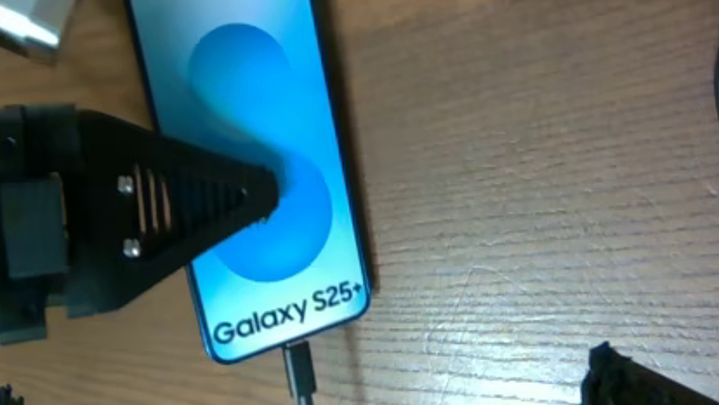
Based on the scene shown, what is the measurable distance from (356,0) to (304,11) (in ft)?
0.084

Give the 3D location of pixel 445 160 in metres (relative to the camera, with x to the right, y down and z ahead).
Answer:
(0.034, -0.017, 0.236)

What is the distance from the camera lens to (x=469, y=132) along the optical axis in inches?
9.10

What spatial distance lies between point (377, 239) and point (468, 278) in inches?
1.64

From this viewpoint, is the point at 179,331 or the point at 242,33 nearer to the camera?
the point at 242,33

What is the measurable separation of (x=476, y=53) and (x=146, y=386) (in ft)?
0.860

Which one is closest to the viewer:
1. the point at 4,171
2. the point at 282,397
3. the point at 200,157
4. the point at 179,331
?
the point at 4,171

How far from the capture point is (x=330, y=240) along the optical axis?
0.234m

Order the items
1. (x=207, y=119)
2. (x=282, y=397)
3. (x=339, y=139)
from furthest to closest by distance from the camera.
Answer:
(x=282, y=397)
(x=339, y=139)
(x=207, y=119)

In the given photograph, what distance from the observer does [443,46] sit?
230mm

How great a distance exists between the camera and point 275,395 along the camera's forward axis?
0.288 metres

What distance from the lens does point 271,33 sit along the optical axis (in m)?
0.222

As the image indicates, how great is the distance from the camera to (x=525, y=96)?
0.221 metres

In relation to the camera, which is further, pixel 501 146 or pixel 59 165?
pixel 501 146

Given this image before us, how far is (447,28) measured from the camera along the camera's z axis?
0.229m

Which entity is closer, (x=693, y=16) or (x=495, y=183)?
(x=693, y=16)

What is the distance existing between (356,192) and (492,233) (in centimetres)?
6.0

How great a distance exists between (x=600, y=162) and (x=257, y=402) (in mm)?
200

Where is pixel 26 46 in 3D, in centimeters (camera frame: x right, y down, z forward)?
(-10.5, -5.0, 16.6)

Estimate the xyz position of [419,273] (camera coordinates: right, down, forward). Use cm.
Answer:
(2.5, 3.1, 24.8)

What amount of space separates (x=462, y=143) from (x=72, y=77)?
22.9 centimetres

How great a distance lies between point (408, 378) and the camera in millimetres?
257

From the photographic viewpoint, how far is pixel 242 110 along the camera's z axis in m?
0.218
